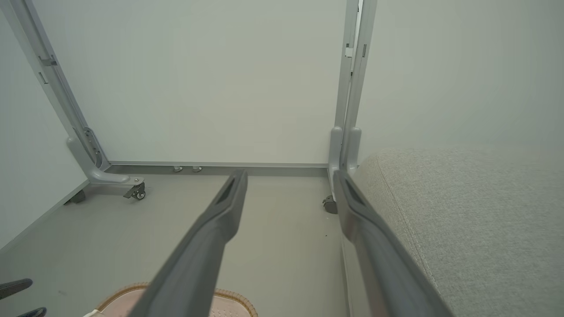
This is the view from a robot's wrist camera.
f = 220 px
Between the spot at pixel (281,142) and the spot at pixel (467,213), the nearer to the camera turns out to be the spot at pixel (467,213).
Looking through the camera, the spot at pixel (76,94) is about 76.0 cm away.
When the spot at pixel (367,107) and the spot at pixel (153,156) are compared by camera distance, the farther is the spot at pixel (153,156).
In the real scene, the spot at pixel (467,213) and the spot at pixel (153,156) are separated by 98.1 cm, point to point.
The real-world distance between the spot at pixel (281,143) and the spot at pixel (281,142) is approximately 0.4 cm.
